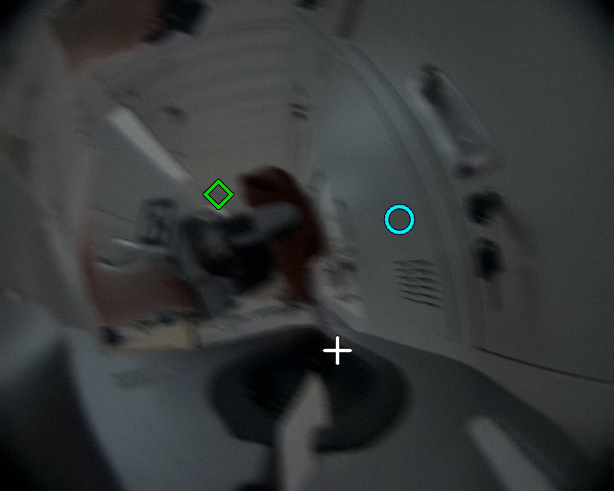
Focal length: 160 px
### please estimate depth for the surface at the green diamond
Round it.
approx. 299 cm

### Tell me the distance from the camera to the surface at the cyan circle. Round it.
approx. 20 cm

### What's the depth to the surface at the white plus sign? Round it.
approx. 8 cm

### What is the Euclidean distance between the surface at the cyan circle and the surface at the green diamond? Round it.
approx. 350 cm

